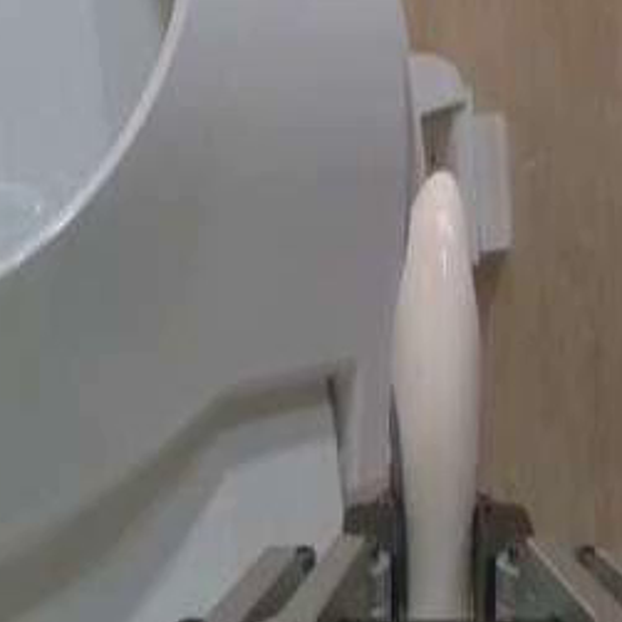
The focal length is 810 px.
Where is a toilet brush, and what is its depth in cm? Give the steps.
Position in the image: (434, 380)
Edge pixels: (395, 395), (479, 395)
Size in pixels = 479 − 395 = 84 px
Actual size ≈ 2.0 cm
Depth = focal length × actual size / size in pixels = 810 × 2.0 / 84 = 19.3 cm
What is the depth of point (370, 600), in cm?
15.9
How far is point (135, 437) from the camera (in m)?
0.263
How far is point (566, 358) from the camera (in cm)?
61.8
